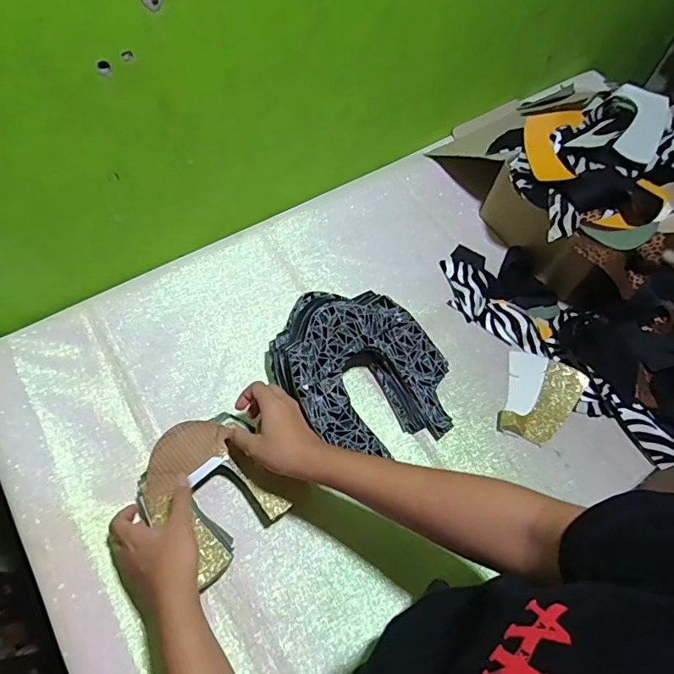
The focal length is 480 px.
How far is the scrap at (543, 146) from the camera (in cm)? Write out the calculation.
Edge pixels: (553, 112), (553, 182)
Actual size ≈ 10.2 cm
Apparent size = 182 - 112 = 70 px
Distance = focal length × actual size / apparent size = 480 × 10.2 / 70 = 69.9 cm
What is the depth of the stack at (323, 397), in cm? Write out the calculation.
Edge pixels: (268, 369), (448, 369)
Actual size ≈ 22.3 cm
Apparent size = 448 - 268 = 180 px
Distance = focal length × actual size / apparent size = 480 × 22.3 / 180 = 59.5 cm
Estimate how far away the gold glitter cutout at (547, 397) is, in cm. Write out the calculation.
Edge pixels: (551, 361), (528, 441)
Actual size ≈ 11.2 cm
Apparent size = √((551 - 528)² + (441 - 361)²) = 83 px
Distance = focal length × actual size / apparent size = 480 × 11.2 / 83 = 64.8 cm
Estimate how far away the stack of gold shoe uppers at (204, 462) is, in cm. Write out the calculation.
Edge pixels: (184, 421), (266, 526)
Actual size ≈ 14.5 cm
Apparent size = √((266 - 184)² + (526 - 421)²) = 133 px
Distance = focal length × actual size / apparent size = 480 × 14.5 / 133 = 52.3 cm
